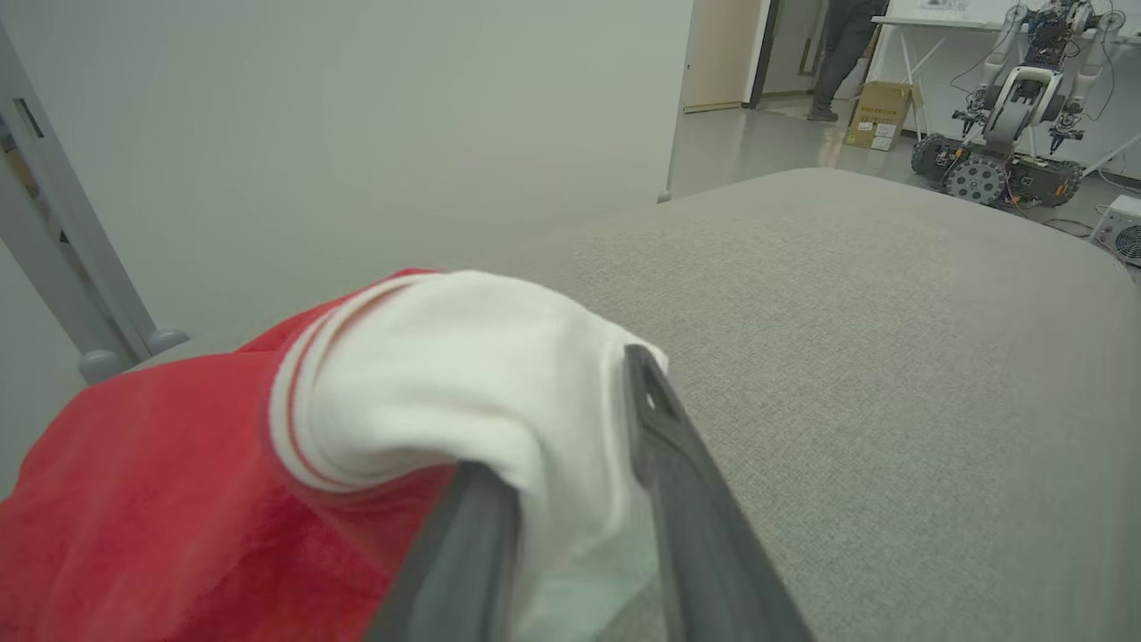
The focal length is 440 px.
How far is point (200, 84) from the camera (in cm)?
44.4
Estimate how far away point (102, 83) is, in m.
0.395
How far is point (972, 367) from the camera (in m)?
0.305
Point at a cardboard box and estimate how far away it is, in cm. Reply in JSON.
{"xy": [885, 103], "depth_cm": 248.6}
